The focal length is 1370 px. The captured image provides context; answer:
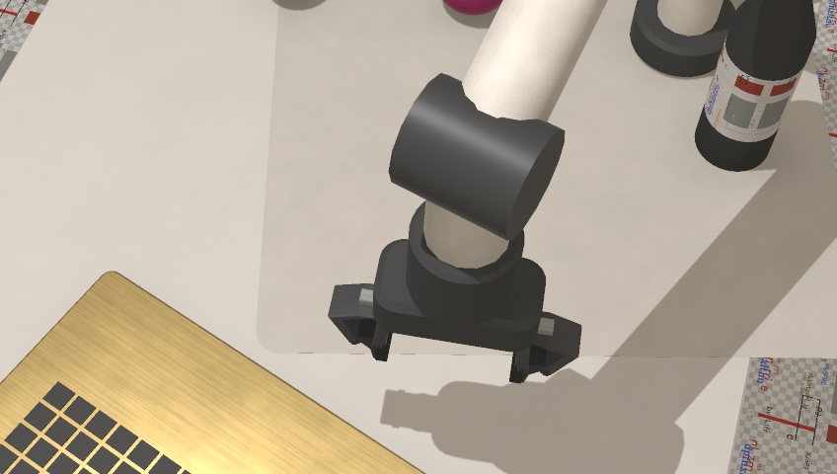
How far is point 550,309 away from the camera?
100.8 cm

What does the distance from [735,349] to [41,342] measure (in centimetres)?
49.8

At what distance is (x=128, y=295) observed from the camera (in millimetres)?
992

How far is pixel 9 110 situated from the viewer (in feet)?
3.582

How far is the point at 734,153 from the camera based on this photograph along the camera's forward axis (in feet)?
3.466

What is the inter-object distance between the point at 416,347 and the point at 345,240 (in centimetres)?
10.4

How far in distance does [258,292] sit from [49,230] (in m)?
0.168

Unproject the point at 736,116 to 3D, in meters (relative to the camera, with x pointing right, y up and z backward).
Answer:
(0.237, 0.090, -1.020)

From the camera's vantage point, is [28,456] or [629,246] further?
[629,246]

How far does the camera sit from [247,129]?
108.7cm

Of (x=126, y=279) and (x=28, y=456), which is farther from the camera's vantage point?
(x=126, y=279)

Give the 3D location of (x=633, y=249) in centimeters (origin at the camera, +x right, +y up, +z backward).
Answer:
(16.3, -0.9, -103.6)

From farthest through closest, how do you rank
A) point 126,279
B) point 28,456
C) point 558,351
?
point 126,279 > point 28,456 > point 558,351

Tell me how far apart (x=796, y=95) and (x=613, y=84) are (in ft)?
0.490

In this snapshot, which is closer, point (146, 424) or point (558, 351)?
point (558, 351)

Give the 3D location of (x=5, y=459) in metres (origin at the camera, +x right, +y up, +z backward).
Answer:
(-0.279, -0.150, -0.923)

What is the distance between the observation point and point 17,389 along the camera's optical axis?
3.121 feet

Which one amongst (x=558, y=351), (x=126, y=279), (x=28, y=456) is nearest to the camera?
(x=558, y=351)

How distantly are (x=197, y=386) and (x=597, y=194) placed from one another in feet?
1.119

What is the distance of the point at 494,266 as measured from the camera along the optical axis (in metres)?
0.759

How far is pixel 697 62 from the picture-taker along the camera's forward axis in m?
1.104

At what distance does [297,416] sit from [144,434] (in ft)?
0.344

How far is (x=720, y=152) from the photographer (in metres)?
1.063
